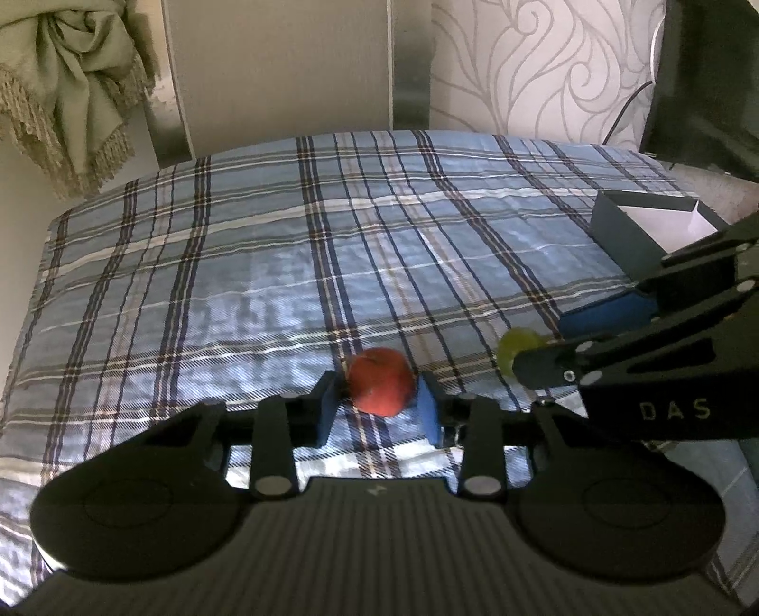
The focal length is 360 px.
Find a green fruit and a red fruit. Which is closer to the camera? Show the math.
Green fruit: at (520, 339), depth ≈ 16.7 cm
Red fruit: at (380, 377), depth ≈ 14.5 cm
Compare the depths: 14.5 < 16.7
Answer: red fruit
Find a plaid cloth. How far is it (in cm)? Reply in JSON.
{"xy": [236, 275], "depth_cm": 23.4}
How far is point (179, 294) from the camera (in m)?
0.22
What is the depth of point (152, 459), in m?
0.06
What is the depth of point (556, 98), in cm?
50.0
